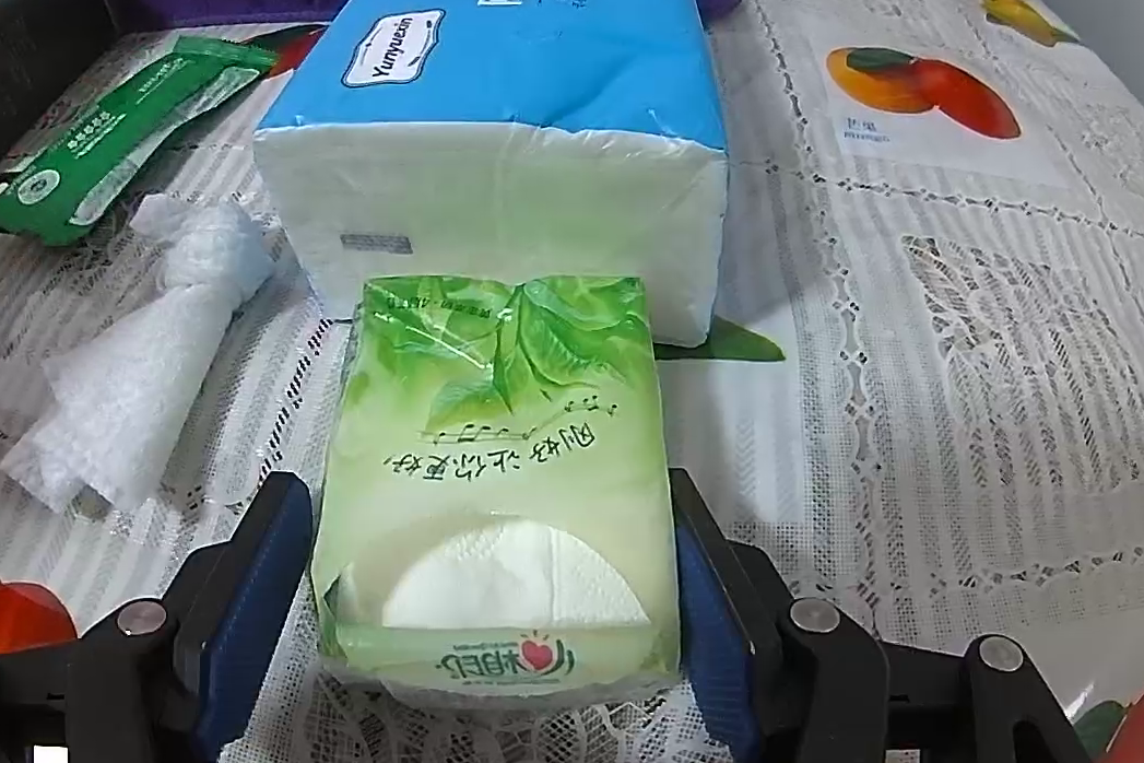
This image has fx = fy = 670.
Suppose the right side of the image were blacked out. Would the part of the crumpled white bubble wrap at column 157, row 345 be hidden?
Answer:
no
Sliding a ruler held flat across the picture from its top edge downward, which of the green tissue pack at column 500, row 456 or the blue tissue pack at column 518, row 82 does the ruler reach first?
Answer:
the blue tissue pack
